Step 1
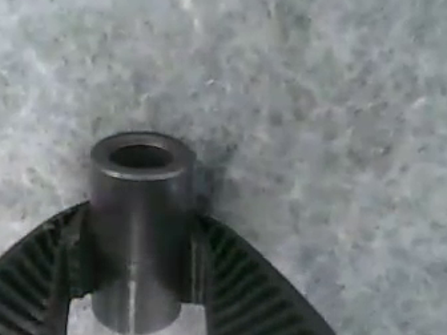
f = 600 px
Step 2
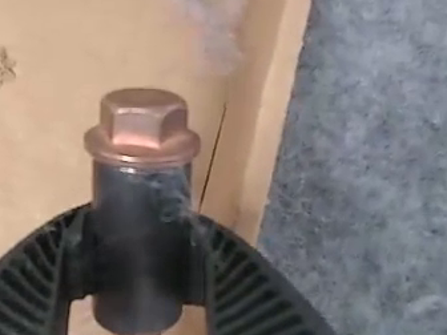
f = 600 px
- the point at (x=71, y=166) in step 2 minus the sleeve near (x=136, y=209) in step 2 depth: 10 centimetres.
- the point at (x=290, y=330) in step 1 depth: 10 centimetres.
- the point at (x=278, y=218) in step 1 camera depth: 13 centimetres.
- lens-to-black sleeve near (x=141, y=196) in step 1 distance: 10 centimetres.
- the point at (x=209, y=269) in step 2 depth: 11 centimetres.
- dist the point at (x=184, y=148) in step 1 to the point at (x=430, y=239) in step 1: 6 centimetres.
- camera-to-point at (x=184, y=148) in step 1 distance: 12 centimetres.
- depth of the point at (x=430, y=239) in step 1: 13 centimetres.
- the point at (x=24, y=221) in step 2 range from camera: 21 centimetres.
